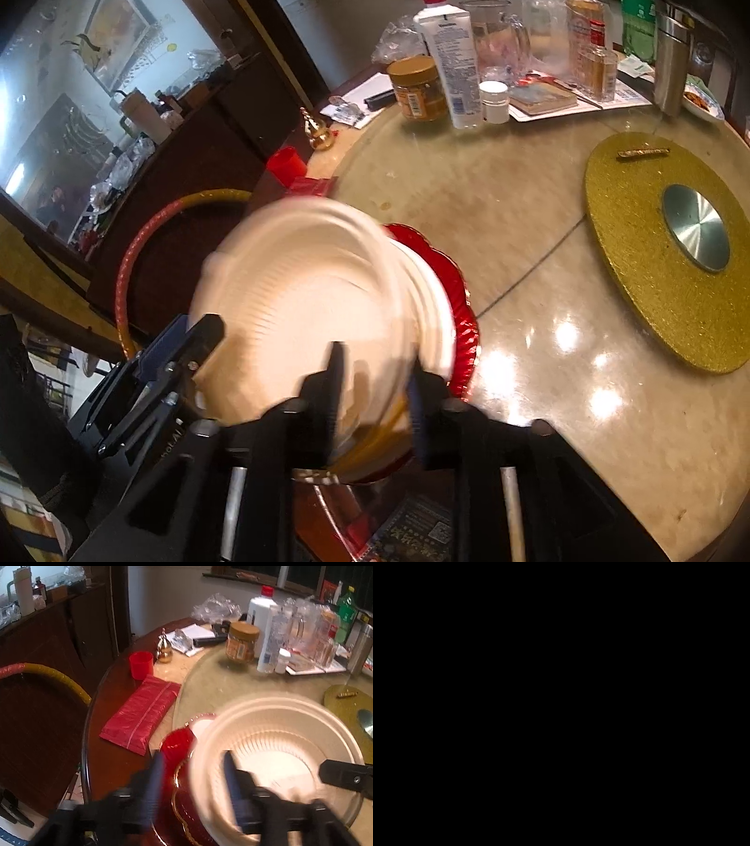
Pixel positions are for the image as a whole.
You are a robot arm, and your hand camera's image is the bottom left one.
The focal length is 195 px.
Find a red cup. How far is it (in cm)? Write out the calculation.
Pixel: (140, 664)
Edges: (129, 666), (154, 665)
Size in the image = √((154 - 129)² + (666 - 665)²) = 25 px
Actual size ≈ 5.3 cm
Depth = focal length · actual size / size in the image = 195 · 5.3 / 25 = 41.3 cm
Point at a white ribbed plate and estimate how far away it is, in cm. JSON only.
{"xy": [277, 753], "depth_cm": 16.4}
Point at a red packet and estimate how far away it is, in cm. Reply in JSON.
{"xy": [139, 712], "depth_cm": 32.1}
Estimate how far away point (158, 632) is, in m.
0.598
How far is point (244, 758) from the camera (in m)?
0.163
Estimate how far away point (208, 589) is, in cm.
141.7
